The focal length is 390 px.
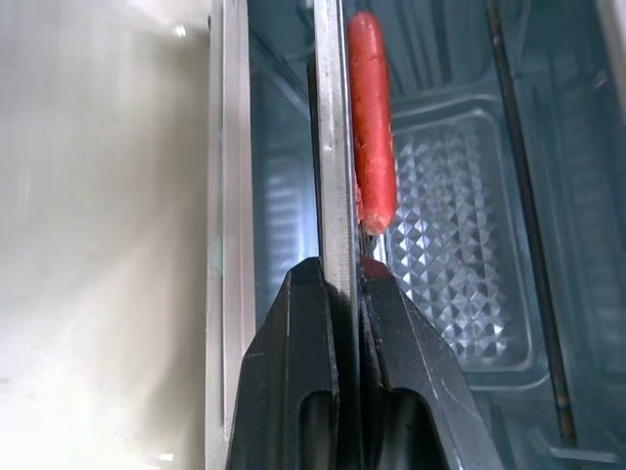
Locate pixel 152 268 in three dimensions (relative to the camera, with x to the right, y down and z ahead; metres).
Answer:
(-0.076, 0.017, 0.187)

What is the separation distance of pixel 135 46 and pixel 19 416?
176 millimetres

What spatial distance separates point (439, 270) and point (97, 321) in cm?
22.8

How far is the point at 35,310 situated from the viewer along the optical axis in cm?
13.7

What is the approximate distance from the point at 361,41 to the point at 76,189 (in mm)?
127

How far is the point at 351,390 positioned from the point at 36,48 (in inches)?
6.98

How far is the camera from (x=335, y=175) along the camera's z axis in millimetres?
81

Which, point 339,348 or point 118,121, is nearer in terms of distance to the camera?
point 339,348

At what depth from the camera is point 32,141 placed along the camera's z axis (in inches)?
5.73

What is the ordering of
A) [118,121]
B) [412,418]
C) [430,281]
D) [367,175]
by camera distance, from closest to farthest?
[412,418], [367,175], [118,121], [430,281]

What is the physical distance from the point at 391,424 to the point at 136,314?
0.482 ft

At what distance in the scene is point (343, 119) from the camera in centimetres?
8.4

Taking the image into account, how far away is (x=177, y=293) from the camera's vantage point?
19.8 centimetres

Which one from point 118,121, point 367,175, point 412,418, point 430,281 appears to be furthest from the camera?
point 430,281

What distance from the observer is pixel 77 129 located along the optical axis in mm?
164

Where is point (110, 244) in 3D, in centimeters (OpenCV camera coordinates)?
(-8.7, 0.4, 16.8)

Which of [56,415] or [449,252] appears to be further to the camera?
[449,252]

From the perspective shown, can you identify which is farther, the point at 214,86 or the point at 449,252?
the point at 449,252

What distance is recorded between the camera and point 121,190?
7.07 inches

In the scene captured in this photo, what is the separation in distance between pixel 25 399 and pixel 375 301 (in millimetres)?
129

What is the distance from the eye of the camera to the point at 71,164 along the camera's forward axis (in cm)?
15.9

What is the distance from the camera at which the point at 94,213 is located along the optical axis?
0.164 m

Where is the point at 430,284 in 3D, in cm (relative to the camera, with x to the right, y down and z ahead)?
(9.2, 3.7, 28.9)
